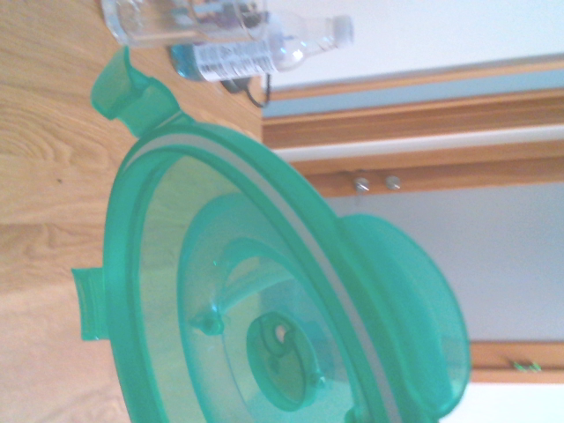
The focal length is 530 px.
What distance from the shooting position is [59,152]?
1.412ft

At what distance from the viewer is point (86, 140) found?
1.512 ft

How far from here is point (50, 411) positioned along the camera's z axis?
1.344 ft

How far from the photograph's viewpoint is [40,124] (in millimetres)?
413

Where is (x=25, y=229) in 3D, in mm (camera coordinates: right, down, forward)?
(-188, 17, 394)

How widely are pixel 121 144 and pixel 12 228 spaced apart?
5.86 inches

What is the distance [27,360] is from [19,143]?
158 millimetres

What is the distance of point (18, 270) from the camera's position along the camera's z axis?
0.386 meters

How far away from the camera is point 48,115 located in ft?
1.383

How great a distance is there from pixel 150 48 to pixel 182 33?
0.079 m

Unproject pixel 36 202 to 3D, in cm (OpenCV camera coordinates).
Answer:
(-18.5, -0.3, 40.5)

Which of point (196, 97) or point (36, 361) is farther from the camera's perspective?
point (196, 97)

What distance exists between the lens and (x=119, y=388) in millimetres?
494

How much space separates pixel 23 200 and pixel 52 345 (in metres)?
0.114

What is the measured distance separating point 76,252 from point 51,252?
0.092 ft

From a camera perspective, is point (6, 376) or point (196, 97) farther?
point (196, 97)

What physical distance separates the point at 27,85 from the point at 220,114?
0.343 metres

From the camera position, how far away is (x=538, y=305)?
110.1cm

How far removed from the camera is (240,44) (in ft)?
1.765

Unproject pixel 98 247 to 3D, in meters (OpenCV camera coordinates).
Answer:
(-0.162, 0.035, 0.470)
